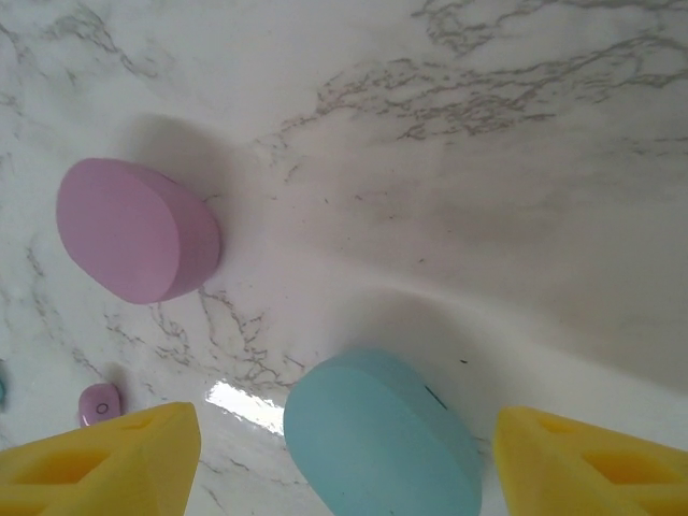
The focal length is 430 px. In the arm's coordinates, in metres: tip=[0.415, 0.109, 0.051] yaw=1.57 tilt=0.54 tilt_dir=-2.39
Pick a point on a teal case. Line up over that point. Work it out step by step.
Teal case: pixel (382, 435)
Spot straight below the gripper: (371, 395)
Offset right in the picture ≈ 0.003 m
Offset up in the picture ≈ -0.010 m
Picture right, in the arm's axes = (cos(yaw), sin(yaw)) = (cos(1.57), sin(1.57)) = (0.001, 1.000)
Picture up, in the arm's axes = (-sin(yaw), cos(yaw)) = (-1.000, 0.001)
Move = offset right · picture right + offset up · picture up = 0.003 · (0.001, 1.000) + (-0.010) · (-1.000, 0.001) = (0.010, 0.003) m
New position = tip + move = (0.415, 0.109) + (0.010, 0.003) = (0.425, 0.112) m
Length of the move = √(0.010² + 0.003²) = 0.010 m
Lined up already (within 0.02 m)? 0.010 < 0.02, so yes
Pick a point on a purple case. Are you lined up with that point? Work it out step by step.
Purple case: pixel (134, 229)
Spot straight below the gripper: (371, 395)
Offset right in the picture ≈ -0.079 m
Offset up in the picture ≈ 0.043 m
Picture right, in the arm's axes = (cos(yaw), sin(yaw)) = (cos(1.57), sin(1.57)) = (0.001, 1.000)
Picture up, in the arm's axes = (-sin(yaw), cos(yaw)) = (-1.000, 0.001)
Move = offset right · picture right + offset up · picture up = -0.079 · (0.001, 1.000) + 0.043 · (-1.000, 0.001) = (-0.043, -0.079) m
New position = tip + move = (0.415, 0.109) + (-0.043, -0.079) = (0.372, 0.030) m
Length of the move = √((-0.043)² + (-0.079)²) = 0.090 m
Lined up (within 0.02 m)? 0.090 ≥ 0.02, so no
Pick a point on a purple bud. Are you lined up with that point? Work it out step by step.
Purple bud: pixel (99, 403)
Spot straight below the gripper: (371, 395)
Offset right in the picture ≈ -0.122 m
Offset up in the picture ≈ -0.027 m
Picture right, in the arm's axes = (cos(yaw), sin(yaw)) = (cos(1.57), sin(1.57)) = (0.001, 1.000)
Picture up, in the arm's axes = (-sin(yaw), cos(yaw)) = (-1.000, 0.001)
Move = offset right · picture right + offset up · picture up = -0.122 · (0.001, 1.000) + (-0.027) · (-1.000, 0.001) = (0.027, -0.122) m
New position = tip + move = (0.415, 0.109) + (0.027, -0.122) = (0.442, -0.013) m
Length of the move = √(0.027² + (-0.122)²) = 0.125 m
Lined up (within 0.02 m)? 0.125 ≥ 0.02, so no
